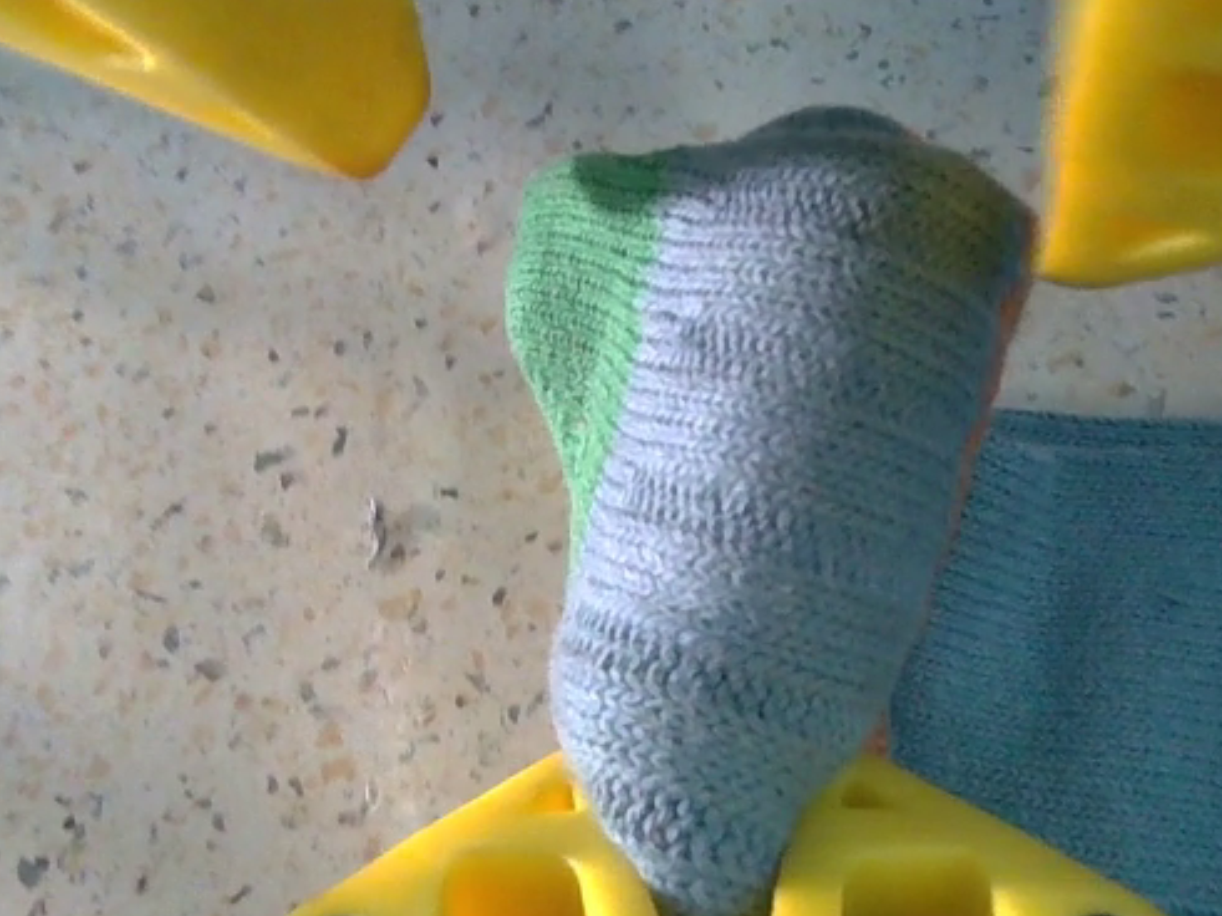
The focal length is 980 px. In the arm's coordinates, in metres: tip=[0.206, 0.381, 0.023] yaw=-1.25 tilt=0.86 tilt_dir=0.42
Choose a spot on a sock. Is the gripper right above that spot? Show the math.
Sock: at (760, 322)
Spot straight below the gripper: (741, 819)
Gap right in the image ≈ 0.008 m
Gap up in the image ≈ 0.035 m
Image right, in the arm's axes = (cos(yaw), sin(yaw)) = (cos(-1.25), sin(-1.25)) = (0.315, -0.949)
Image up, in the arm's axes = (-sin(yaw), cos(yaw)) = (0.949, 0.315)
Move = gap right * image right + gap up * image up = 0.008 * (0.315, -0.949) + 0.035 * (0.949, 0.315) = (0.036, 0.003) m
Target = tip + move = (0.206, 0.381) + (0.036, 0.003) = (0.242, 0.384) m
Distance to move = sqrt(0.036^2 + 0.003^2) = 0.036 m
Lined up (within 0.02 m)? 0.036 >= 0.02, so no
